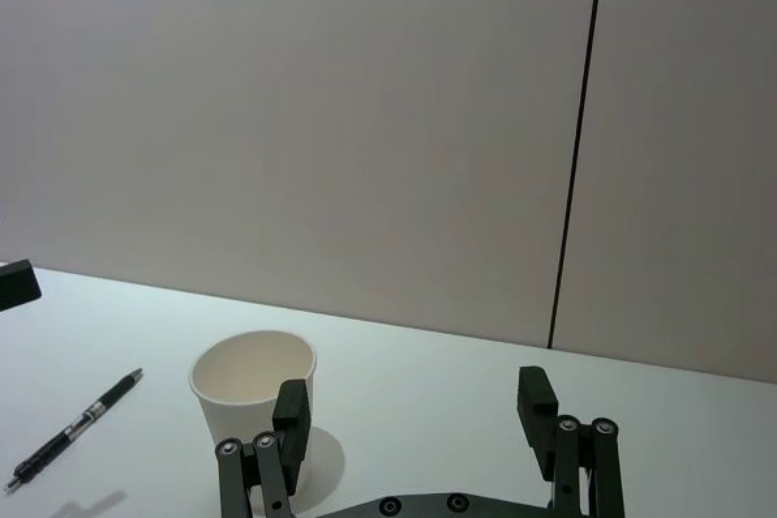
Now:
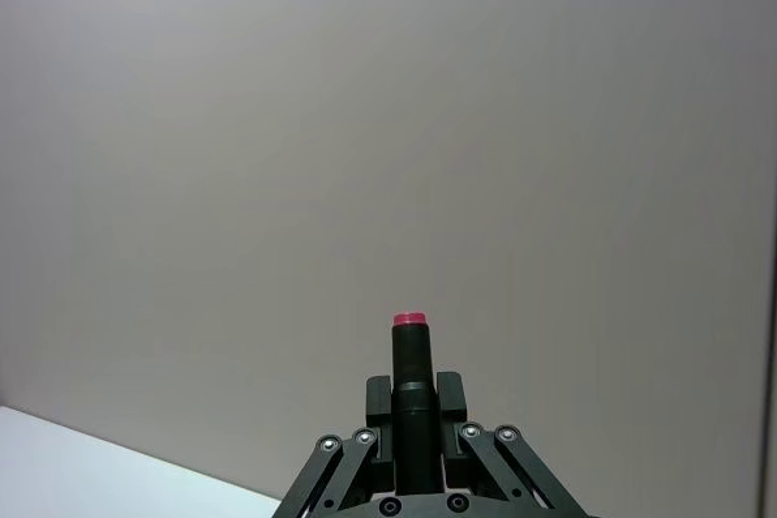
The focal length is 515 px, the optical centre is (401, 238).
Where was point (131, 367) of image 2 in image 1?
[65, 199]
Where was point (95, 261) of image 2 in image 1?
[10, 99]
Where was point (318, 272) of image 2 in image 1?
[243, 103]
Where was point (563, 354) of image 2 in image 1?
[441, 161]
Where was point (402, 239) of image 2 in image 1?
[315, 73]
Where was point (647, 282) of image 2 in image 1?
[500, 104]
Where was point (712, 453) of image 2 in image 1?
[536, 223]
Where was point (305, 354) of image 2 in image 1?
[235, 175]
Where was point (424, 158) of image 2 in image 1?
[333, 2]
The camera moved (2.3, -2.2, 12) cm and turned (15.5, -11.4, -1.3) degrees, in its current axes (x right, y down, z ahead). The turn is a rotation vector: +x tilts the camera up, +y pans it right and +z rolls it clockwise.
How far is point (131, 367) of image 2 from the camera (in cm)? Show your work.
Match in image 1: (65, 199)
Lens distortion: small
With the camera's turn undone = (65, 199) rotated by (-15.5, 11.4, 1.3) degrees = (192, 331)
Disparity in x = 192 − 131 = 61 px
Pixels from centre = 192 − 401 = -209 px
Depth = (focal length × move right − pixels from centre × move ahead) ÷ disparity = (515 × 2.3 − (-209) × 12) ÷ 61 = (1184.5 − (-2508)) ÷ 61 = 3692.5 ÷ 61 = 60.5 cm
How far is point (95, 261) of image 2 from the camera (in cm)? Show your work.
Match in image 1: (10, 99)
Lens distortion: small
With the camera's turn undone = (10, 99) rotated by (-15.5, 11.4, 1.3) degrees = (163, 243)
Disparity in x = 163 − 95 = 68 px
Pixels from centre = 163 − 401 = -238 px
Depth = (focal length × move right − pixels from centre × move ahead) ÷ disparity = (515 × 2.3 − (-238) × 12) ÷ 68 = (1184.5 − (-2856)) ÷ 68 = 4040.5 ÷ 68 = 59.4 cm
